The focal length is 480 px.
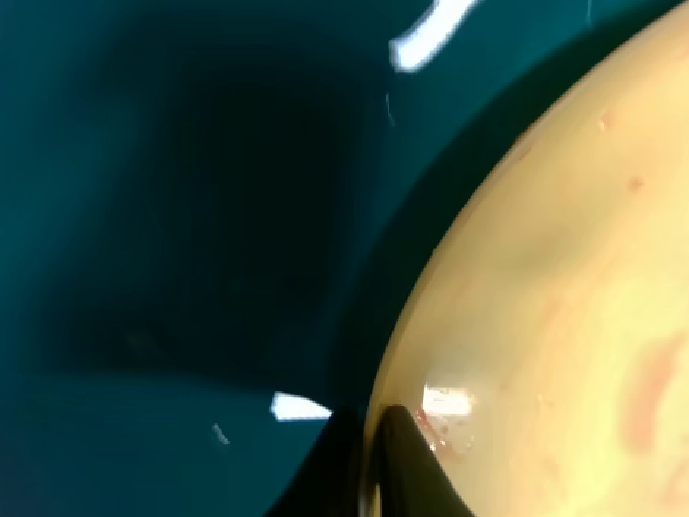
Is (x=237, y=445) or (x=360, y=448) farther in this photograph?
(x=237, y=445)

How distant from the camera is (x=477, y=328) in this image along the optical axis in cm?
8.9

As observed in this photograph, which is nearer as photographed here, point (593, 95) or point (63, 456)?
point (593, 95)

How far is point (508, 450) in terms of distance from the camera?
3.76 inches

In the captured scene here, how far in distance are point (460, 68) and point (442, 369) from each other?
0.055 metres

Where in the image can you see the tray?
[119, 216]

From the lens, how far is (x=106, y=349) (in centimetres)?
9.6

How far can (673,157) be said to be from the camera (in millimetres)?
83

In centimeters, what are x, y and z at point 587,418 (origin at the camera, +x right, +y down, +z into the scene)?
(5.1, 3.4, 9.6)

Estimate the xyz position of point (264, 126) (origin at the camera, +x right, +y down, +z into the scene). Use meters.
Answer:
(-0.014, -0.023, 0.085)

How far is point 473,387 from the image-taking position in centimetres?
9.2

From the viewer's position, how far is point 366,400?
96 millimetres

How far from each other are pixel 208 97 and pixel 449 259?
0.168ft

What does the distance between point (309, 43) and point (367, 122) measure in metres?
0.016

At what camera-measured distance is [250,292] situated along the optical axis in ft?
0.308

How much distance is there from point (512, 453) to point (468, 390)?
0.018m

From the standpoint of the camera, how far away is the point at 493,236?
0.085 meters

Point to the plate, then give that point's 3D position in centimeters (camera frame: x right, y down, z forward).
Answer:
(631, 289), at (5.7, 0.6, 9.0)
